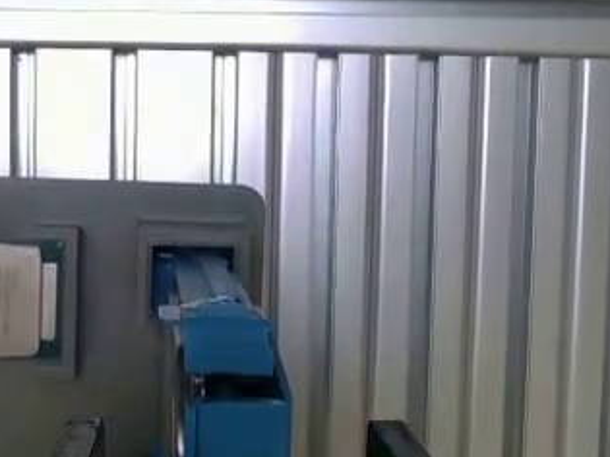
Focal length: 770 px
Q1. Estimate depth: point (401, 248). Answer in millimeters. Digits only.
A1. 313

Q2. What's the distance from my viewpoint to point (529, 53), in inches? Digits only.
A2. 12.4

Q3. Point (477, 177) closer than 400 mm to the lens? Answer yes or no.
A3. yes

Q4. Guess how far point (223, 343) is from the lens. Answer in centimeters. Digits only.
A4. 14.0

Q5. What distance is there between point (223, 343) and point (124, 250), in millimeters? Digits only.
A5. 157

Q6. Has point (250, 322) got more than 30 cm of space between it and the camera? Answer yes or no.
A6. no

